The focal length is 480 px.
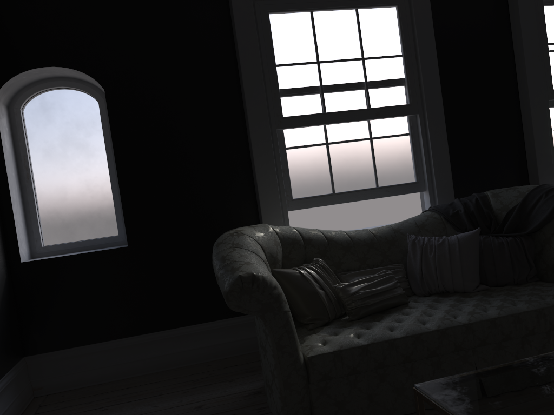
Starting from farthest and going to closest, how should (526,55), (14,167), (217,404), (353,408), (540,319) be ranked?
(526,55) > (14,167) > (217,404) > (540,319) > (353,408)

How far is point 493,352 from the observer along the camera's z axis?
287cm

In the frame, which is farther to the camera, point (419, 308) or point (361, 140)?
point (361, 140)

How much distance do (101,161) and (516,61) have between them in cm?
410

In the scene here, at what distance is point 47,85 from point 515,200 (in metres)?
3.99

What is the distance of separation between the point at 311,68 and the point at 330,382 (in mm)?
2734

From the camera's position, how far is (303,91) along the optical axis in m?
4.23

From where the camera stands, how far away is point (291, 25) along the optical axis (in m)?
4.20

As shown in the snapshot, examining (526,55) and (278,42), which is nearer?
(278,42)

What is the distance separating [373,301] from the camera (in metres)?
3.14

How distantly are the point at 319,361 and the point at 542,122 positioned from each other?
3.56m

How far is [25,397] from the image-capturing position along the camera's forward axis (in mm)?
3639

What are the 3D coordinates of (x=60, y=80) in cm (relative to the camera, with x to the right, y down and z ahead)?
(-188, -119, 417)

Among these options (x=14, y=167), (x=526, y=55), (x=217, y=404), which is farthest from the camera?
(x=526, y=55)

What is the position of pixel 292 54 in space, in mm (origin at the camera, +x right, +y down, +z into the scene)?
(140, -1428, 4203)

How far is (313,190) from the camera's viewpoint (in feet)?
14.1

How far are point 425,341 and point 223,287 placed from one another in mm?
1208

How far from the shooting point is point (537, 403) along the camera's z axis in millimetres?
1490

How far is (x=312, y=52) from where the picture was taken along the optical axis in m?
4.24

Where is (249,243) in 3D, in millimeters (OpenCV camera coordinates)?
(-179, 173, 3088)

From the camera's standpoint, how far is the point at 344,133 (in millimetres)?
4369

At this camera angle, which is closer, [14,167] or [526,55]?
[14,167]

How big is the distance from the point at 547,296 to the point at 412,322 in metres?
0.95
